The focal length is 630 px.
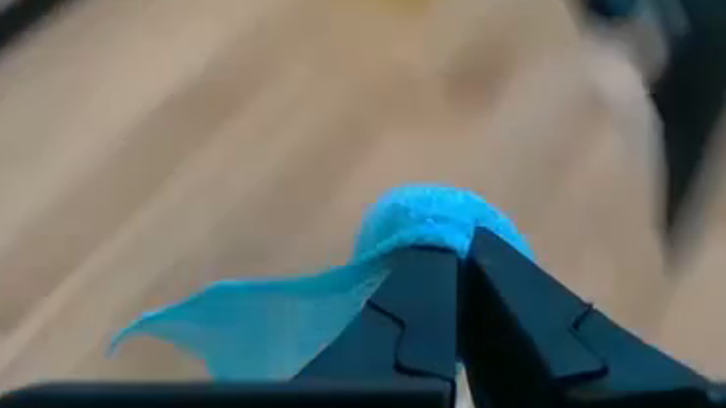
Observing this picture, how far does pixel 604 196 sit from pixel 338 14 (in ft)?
0.926

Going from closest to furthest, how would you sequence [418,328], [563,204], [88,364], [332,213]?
1. [418,328]
2. [88,364]
3. [332,213]
4. [563,204]

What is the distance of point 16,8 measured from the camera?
0.444 m

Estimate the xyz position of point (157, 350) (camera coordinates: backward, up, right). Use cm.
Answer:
(-43.8, -9.7, -13.7)

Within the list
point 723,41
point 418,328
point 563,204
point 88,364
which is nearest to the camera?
point 418,328

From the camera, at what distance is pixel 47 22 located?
45.8cm

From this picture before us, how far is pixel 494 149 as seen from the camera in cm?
53.4

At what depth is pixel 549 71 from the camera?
0.564 metres

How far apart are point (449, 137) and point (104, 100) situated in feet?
0.877

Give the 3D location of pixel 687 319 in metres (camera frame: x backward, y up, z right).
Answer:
(-0.553, -0.102, 0.289)

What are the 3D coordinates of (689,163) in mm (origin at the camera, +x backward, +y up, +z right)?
(-212, 14, 114)

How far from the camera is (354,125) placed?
505 mm

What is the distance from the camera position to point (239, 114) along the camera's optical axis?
0.482 metres

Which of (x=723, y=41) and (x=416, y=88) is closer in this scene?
(x=723, y=41)

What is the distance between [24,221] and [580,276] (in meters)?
0.424

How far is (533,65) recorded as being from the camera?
1.840ft

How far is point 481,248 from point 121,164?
40.6cm

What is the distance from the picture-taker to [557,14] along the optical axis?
1.900ft

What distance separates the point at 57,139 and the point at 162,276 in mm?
120

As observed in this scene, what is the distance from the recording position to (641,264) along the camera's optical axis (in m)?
0.551

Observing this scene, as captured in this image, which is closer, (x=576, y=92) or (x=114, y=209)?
(x=114, y=209)

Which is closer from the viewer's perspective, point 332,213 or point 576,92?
point 332,213

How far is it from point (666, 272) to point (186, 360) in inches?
16.11
